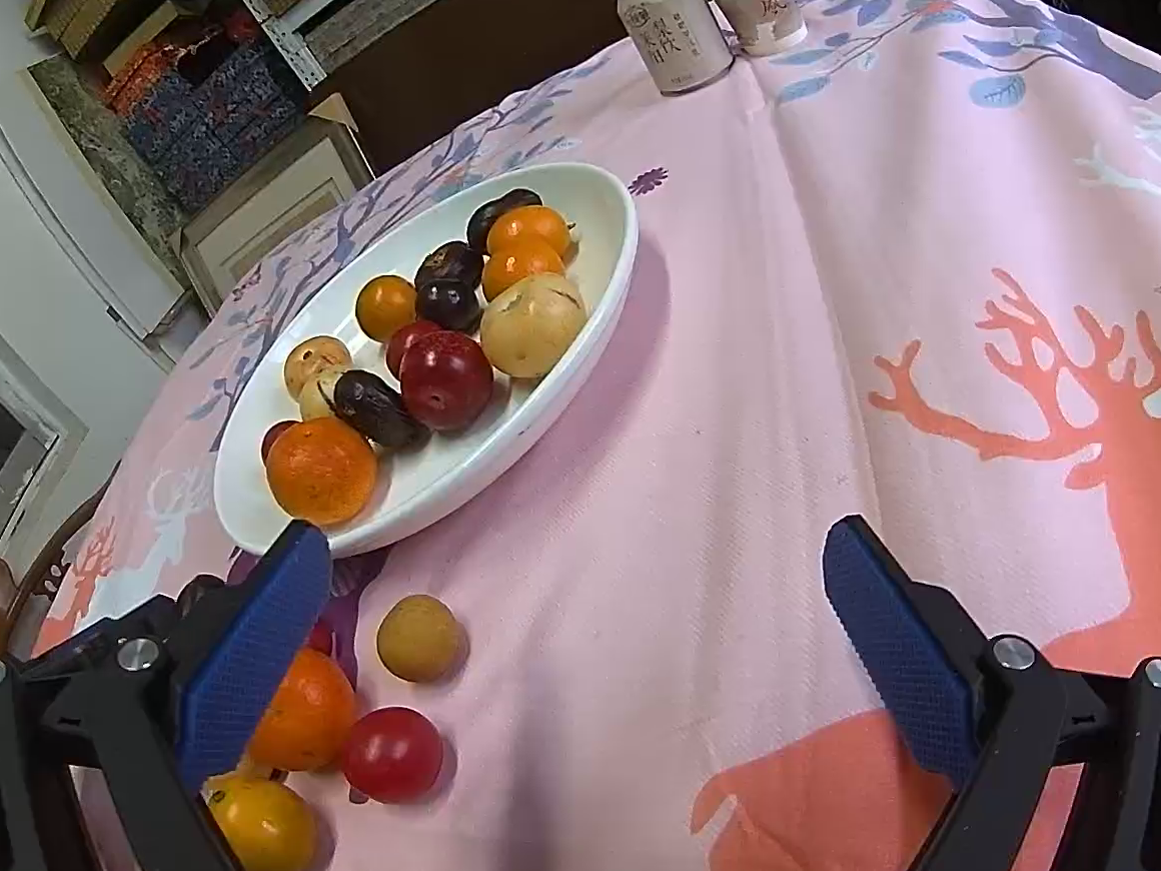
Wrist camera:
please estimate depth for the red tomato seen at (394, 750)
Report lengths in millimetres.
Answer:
about 138 mm
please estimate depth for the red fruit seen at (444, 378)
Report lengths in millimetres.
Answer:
about 230 mm
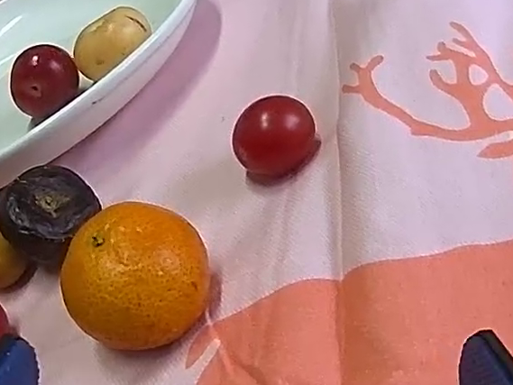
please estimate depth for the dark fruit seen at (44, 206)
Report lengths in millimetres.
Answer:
about 205 mm
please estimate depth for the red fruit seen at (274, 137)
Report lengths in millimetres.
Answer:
about 196 mm
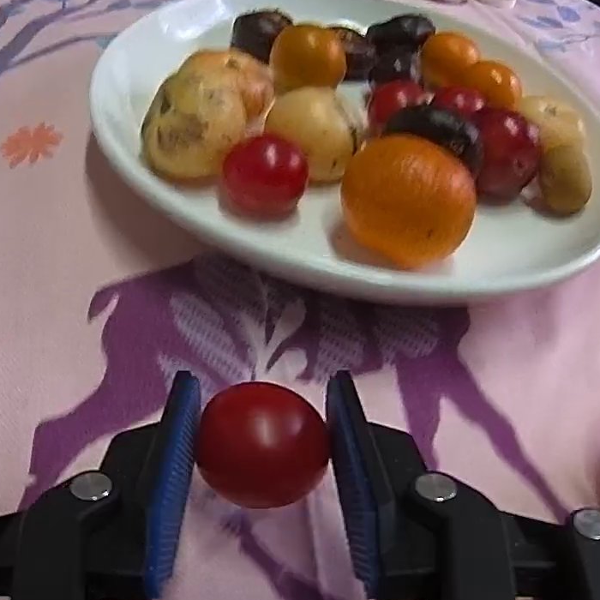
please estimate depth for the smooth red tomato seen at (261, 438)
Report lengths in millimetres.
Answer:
about 106 mm
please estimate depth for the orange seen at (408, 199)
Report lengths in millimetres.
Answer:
about 159 mm
